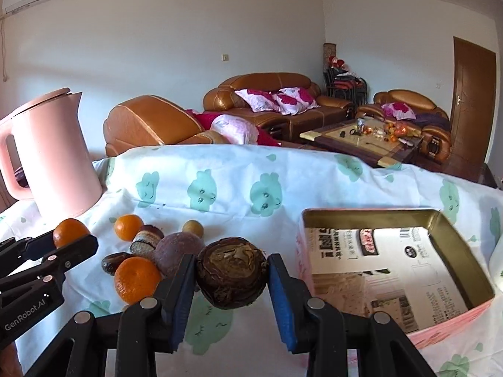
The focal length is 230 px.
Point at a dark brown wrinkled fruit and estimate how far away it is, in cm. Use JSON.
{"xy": [232, 272], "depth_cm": 10.7}
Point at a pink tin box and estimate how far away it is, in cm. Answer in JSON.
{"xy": [394, 268], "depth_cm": 19.4}
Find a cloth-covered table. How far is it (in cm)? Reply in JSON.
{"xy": [227, 183], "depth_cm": 31.7}
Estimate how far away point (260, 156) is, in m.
0.31
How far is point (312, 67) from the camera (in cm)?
344.5
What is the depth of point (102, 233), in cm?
28.3
